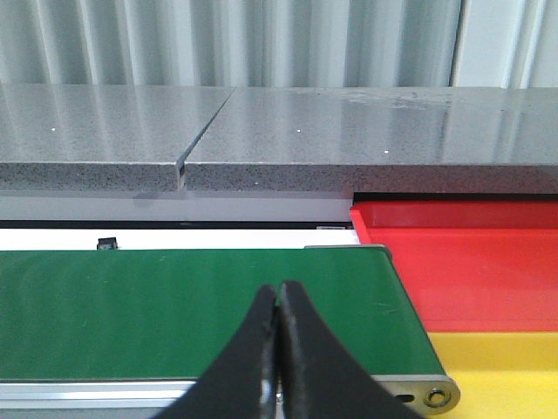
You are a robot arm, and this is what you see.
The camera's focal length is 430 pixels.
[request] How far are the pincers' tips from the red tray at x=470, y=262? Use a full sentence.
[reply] From the end effector fingertips to the red tray at x=470, y=262 it is 0.436 meters.
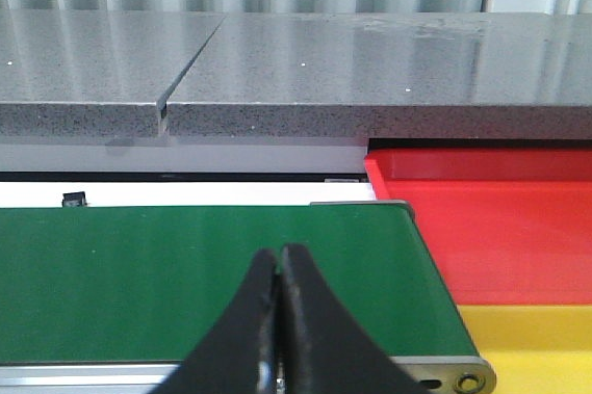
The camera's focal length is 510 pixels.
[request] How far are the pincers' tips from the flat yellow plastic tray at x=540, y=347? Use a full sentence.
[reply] From the end effector fingertips to the flat yellow plastic tray at x=540, y=347 it is 0.299 meters.
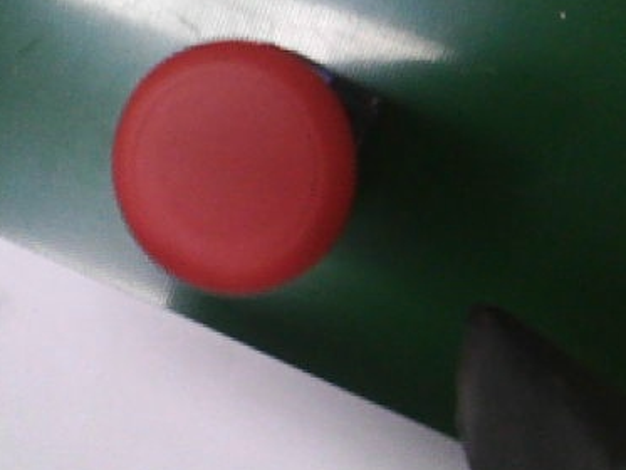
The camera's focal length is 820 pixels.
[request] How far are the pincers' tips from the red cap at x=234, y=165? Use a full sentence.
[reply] From the end effector fingertips to the red cap at x=234, y=165 it is 0.030 meters.
